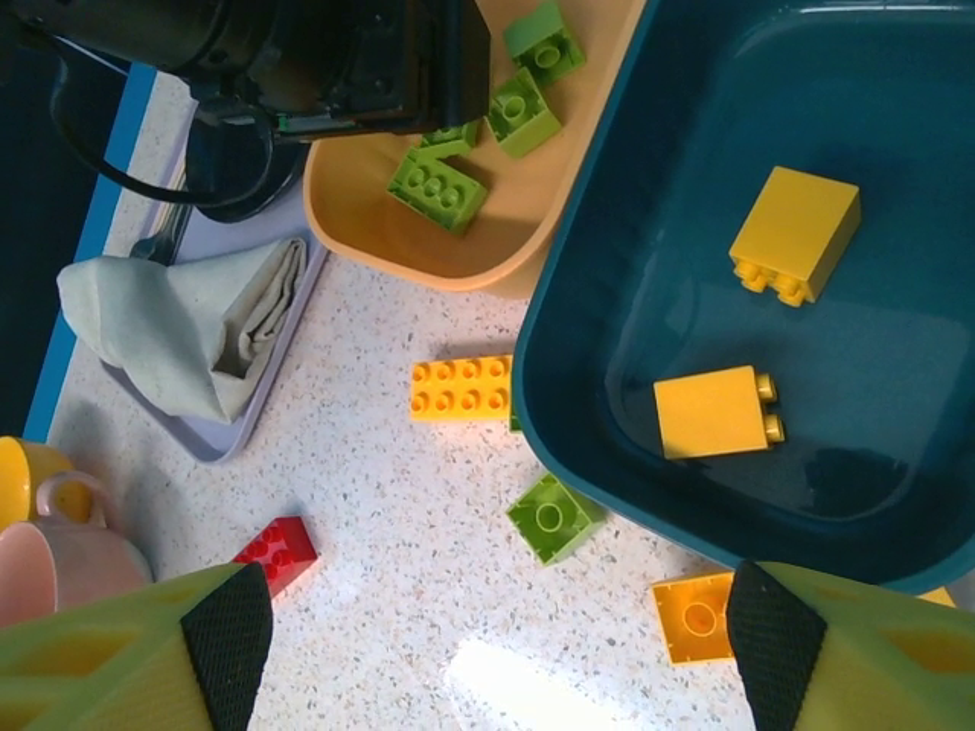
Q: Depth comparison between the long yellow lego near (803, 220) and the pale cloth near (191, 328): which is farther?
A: Looks like the pale cloth.
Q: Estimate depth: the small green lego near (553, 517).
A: 27.3 centimetres or so.
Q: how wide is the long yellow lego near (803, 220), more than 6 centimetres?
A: no
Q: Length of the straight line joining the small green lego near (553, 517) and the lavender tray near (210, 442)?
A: Roughly 28.0 centimetres.
